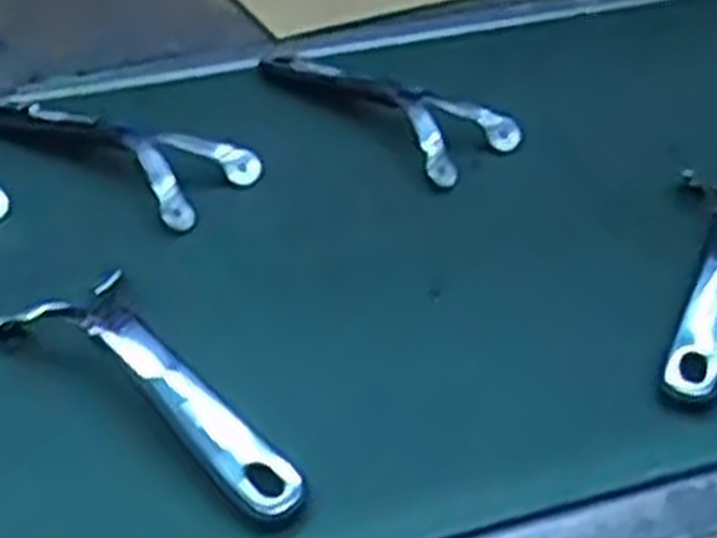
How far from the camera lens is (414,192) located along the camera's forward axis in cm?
76.6

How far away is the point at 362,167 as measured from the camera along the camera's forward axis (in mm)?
774

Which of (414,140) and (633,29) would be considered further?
(633,29)

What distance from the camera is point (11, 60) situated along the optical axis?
3.036 ft

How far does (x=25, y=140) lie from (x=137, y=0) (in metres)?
0.27

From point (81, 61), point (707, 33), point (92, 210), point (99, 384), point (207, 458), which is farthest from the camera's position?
point (707, 33)

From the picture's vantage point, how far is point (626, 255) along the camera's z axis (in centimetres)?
69.0

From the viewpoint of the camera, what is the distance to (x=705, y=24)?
104.2 cm

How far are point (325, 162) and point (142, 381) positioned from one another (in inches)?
9.98

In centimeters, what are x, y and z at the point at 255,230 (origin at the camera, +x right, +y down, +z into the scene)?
(-7.1, -2.7, 77.5)

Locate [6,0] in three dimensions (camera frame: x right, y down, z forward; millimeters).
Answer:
(-317, -241, 1011)

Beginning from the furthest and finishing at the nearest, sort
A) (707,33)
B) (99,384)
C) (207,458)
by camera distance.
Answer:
(707,33) → (99,384) → (207,458)

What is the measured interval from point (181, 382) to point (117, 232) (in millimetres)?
165

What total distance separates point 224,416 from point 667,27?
656mm

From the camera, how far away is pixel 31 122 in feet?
2.67

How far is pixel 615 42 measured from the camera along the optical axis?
105.1 centimetres

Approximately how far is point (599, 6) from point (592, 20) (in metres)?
0.01

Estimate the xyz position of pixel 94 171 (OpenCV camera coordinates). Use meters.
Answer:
(-0.177, -0.066, 0.754)

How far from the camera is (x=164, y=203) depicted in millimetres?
730

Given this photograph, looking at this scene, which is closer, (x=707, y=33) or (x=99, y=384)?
(x=99, y=384)

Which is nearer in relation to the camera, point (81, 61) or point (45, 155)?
point (45, 155)

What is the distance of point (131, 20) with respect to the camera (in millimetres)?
980

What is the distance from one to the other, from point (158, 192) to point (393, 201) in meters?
0.16
